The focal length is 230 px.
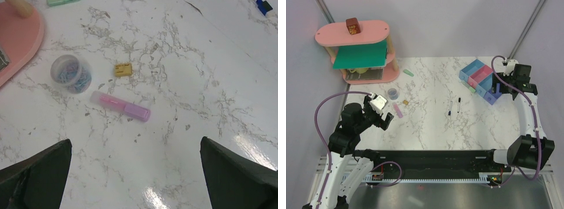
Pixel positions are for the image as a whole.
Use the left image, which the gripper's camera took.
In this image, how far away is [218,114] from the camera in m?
0.387

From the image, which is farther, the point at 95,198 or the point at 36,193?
the point at 95,198

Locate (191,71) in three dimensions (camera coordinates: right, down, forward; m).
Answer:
(0.097, -0.060, 0.419)

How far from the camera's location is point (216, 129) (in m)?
0.380

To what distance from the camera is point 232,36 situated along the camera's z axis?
0.424 meters

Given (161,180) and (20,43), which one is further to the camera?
(20,43)

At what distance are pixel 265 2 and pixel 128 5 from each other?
0.263 metres

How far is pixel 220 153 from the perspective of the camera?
0.367 feet

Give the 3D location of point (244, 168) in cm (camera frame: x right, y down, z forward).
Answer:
(4.4, 2.6, 9.2)

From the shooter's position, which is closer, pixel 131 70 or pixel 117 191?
pixel 117 191

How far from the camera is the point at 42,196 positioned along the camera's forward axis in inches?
4.04

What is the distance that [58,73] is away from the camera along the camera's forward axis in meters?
0.413

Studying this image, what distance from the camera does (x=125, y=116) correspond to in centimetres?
41.8

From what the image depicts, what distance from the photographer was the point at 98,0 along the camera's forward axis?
1.672 ft

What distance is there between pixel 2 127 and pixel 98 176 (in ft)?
0.780

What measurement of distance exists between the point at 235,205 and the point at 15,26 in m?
0.551

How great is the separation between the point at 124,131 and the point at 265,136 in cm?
23.7
